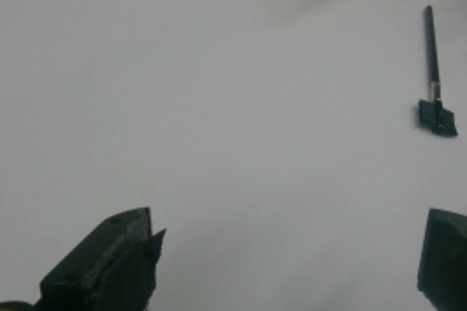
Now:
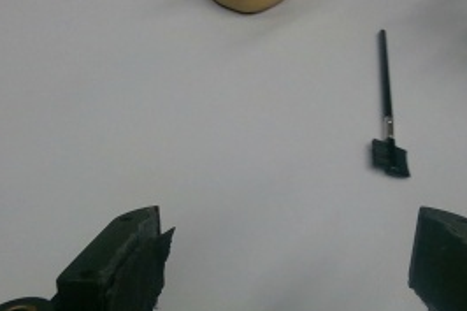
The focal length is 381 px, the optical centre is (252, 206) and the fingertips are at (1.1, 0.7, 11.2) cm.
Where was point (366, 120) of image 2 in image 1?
[411, 83]
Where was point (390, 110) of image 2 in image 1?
[437, 76]
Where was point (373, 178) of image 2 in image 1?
[417, 136]
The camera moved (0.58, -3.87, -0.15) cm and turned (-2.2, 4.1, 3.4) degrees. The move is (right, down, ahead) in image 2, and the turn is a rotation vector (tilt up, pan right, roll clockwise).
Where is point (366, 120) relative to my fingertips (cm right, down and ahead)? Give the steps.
In image 1: (411, 83)
Lens distortion: small
Without the rotation = (411, 83) rotated by (2.2, -4.1, -3.4) degrees = (374, 62)
Parallax in y = 62 - 120 = -58 px
Pixels from centre = 62 - 206 = -144 px
Depth = (focal length * move down - pixels from centre * move ahead) / parallax = (381 * (-3.87) - (-144) * (-0.15)) / (-58) = (-1474.47 - 21.6) / (-58) = -1496.07 / (-58) = 25.8 cm
Right of the camera = (x - centre x) * depth / focal length = (366 - 252) * 25.8 / 381 = 7.7 cm
Down from the camera = (y - centre y) * depth / focal length = (120 - 206) * 25.8 / 381 = -5.8 cm
From the fingertips = (right, down, depth) - fingertips = (7.7, -5.8, 25.8) - (1.1, 0.7, 11.2) = (6.6, -6.5, 14.6) cm
Between the fingers? no
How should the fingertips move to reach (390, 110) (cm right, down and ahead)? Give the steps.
In image 1: (437, 76)
Lens distortion: small
Without the rotation = (437, 76) rotated by (2.2, -4.1, -3.4) degrees = (399, 54)
Parallax in y = 54 - 110 = -56 px
Pixels from centre = 54 - 206 = -152 px
Depth = (focal length * move down - pixels from centre * move ahead) / parallax = (381 * (-3.87) - (-152) * (-0.15)) / (-56) = (-1474.47 - 22.8) / (-56) = -1497.27 / (-56) = 26.7 cm
Right of the camera = (x - centre x) * depth / focal length = (390 - 252) * 26.7 / 381 = 9.7 cm
Down from the camera = (y - centre y) * depth / focal length = (110 - 206) * 26.7 / 381 = -6.7 cm
From the fingertips = (right, down, depth) - fingertips = (9.7, -6.7, 26.7) - (1.1, 0.7, 11.2) = (8.6, -7.4, 15.5) cm
Between the fingers? no
